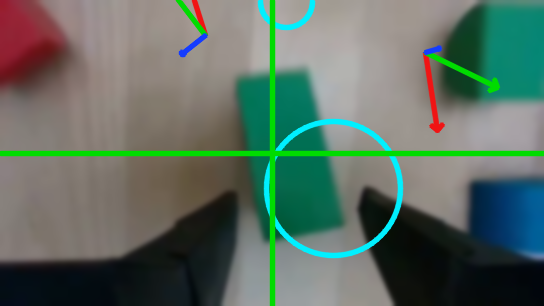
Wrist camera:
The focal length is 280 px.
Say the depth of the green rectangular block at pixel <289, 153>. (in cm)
The estimated depth of the green rectangular block at pixel <289, 153> from the camera is 10.0 cm.
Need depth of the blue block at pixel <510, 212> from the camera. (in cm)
The depth of the blue block at pixel <510, 212> is 12.0 cm.
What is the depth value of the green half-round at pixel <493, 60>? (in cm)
The depth at the green half-round at pixel <493, 60> is 10.6 cm.
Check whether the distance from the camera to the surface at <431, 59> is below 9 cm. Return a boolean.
False
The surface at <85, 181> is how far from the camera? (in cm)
As far as I can tell, the surface at <85, 181> is 10.9 cm from the camera.
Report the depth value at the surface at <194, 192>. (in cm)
The estimated depth of the surface at <194, 192> from the camera is 11.6 cm.
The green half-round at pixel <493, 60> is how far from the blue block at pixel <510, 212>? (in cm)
distance from the blue block at pixel <510, 212> to the green half-round at pixel <493, 60> is roughly 6.6 cm
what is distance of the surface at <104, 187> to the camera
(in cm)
The camera is separated from the surface at <104, 187> by 11.1 cm.
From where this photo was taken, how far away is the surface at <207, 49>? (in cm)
The depth of the surface at <207, 49> is 11.1 cm.
